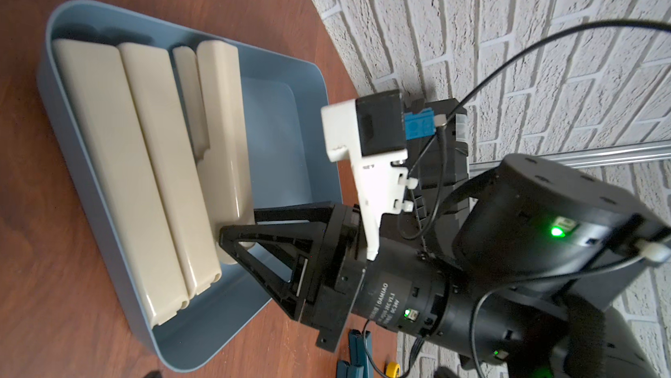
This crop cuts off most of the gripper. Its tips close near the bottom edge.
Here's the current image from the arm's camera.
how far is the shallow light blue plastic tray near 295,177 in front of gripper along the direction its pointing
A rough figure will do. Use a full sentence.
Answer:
Moving straight along its axis, the tool tip reaches the level of the shallow light blue plastic tray near 295,177 after 27 cm.
